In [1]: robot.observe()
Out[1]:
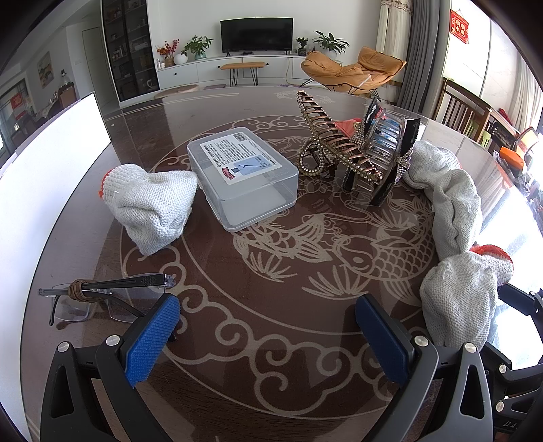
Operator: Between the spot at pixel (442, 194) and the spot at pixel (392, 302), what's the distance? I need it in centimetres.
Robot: Best guess: 9.3 cm.
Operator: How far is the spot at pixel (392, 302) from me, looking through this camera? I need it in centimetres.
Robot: It's about 10.9 cm away.
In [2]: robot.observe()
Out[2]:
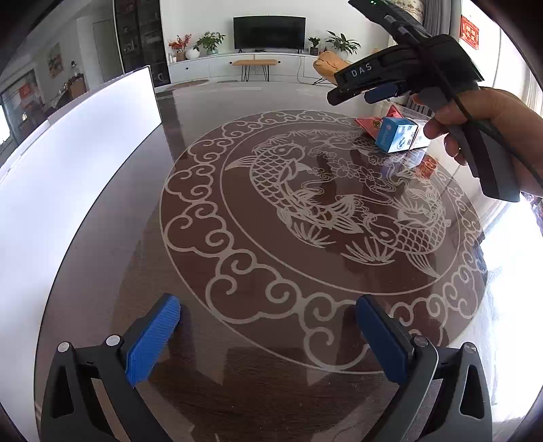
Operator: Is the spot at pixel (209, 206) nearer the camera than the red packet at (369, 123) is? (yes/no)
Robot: yes
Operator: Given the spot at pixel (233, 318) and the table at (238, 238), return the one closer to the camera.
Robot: That would be the spot at pixel (233, 318).
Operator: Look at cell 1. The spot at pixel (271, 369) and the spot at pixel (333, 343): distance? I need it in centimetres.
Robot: Just about 3.6 cm.
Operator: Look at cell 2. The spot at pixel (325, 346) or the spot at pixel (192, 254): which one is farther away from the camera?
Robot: The spot at pixel (192, 254) is farther.
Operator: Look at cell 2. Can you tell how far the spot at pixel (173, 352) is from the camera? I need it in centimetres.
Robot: I'd estimate 9.6 cm.
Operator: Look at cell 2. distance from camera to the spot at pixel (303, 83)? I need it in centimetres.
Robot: 201.9 cm from the camera.
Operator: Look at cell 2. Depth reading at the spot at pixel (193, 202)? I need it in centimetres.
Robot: It's 16.0 cm away.
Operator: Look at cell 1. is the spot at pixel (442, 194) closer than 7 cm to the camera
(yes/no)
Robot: no
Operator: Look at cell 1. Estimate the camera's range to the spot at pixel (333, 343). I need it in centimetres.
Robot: Maybe 9.8 cm.
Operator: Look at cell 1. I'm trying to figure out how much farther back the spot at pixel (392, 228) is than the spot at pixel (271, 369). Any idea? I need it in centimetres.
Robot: Close to 5.2 cm.
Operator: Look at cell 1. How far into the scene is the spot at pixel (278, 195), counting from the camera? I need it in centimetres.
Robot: 13.7 cm from the camera.
